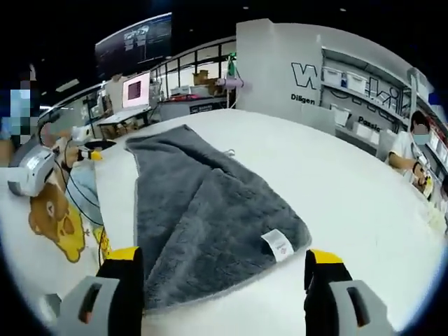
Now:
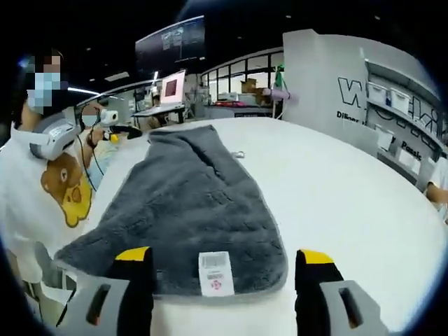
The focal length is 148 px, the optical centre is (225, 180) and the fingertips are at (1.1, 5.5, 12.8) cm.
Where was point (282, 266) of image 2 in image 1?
[306, 228]
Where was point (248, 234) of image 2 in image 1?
[276, 215]
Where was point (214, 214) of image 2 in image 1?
[249, 207]
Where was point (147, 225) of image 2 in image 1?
[204, 232]
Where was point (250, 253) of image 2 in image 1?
[283, 227]
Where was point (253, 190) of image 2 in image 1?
[262, 182]
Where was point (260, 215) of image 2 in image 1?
[276, 200]
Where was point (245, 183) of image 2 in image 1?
[256, 178]
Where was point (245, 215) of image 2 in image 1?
[269, 202]
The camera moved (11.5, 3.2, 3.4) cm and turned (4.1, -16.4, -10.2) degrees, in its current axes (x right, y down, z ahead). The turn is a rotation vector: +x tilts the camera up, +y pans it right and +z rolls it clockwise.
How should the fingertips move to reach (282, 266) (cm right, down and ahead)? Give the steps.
Match in image 1: (306, 228)
Lens distortion: too large to triangulate
Depth by eye ~ 12.9 cm
Right of the camera ~ 6.1 cm
Down from the camera ~ 9.2 cm
Offset = (right, down, depth) - fingertips = (6.1, 9.2, 12.9) - (1.1, 5.5, 12.8) = (5.0, 3.7, 0.1) cm
If I closed now, would that point be between the fingertips? no
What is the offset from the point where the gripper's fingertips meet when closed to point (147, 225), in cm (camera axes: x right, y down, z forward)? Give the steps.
Match in image 1: (204, 232)
Lens distortion: too large to triangulate
Depth by eye ~ 17.8 cm
Right of the camera ~ -10.8 cm
Down from the camera ~ 6.3 cm
Offset = (right, down, depth) - fingertips = (-10.8, 6.3, 17.8) - (1.1, 5.5, 12.8) = (-11.9, 0.8, 5.0) cm
If I closed now, would that point be between the fingertips? no
